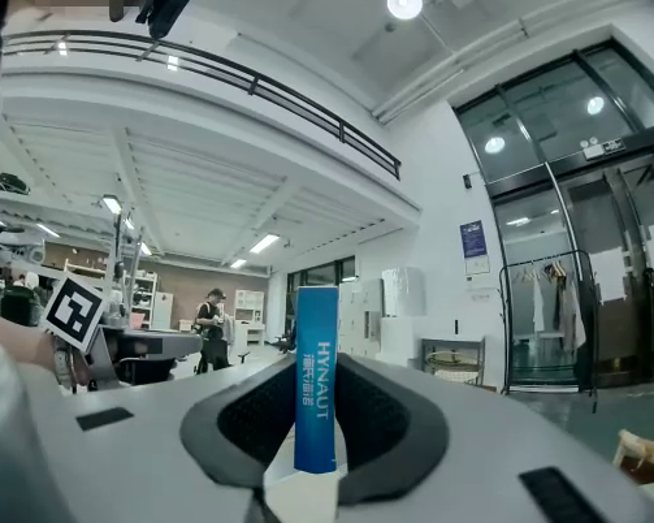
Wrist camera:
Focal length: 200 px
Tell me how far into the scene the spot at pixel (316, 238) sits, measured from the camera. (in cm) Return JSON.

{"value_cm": 411.2}

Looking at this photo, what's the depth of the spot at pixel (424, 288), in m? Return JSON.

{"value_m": 2.551}

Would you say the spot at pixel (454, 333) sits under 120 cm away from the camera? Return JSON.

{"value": false}

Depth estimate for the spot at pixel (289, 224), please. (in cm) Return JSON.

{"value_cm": 341.2}

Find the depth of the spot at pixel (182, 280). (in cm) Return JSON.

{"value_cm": 470.8}

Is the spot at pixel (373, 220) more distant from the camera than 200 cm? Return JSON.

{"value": true}

